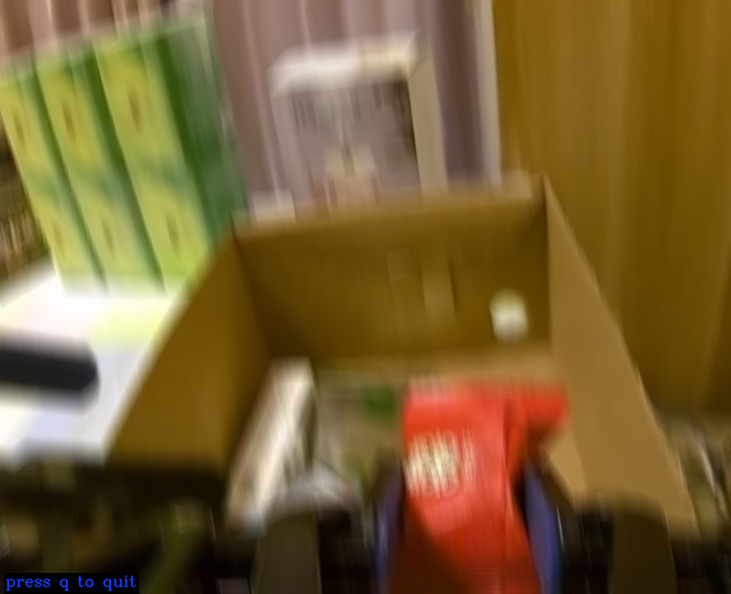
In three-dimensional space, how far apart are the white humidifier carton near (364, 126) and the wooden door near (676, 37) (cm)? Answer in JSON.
{"result_cm": 36}
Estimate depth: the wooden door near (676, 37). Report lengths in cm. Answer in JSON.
{"result_cm": 59}
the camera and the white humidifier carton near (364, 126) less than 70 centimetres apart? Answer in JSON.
{"result": true}
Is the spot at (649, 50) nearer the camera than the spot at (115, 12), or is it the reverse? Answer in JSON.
{"result": "spot at (649, 50)"}
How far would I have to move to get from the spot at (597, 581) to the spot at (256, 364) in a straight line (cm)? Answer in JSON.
{"result_cm": 35}
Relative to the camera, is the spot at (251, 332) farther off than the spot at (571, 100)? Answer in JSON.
{"result": false}
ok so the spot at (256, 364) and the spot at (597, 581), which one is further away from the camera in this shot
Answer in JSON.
{"result": "spot at (256, 364)"}
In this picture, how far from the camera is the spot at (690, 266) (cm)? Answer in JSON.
{"result_cm": 74}
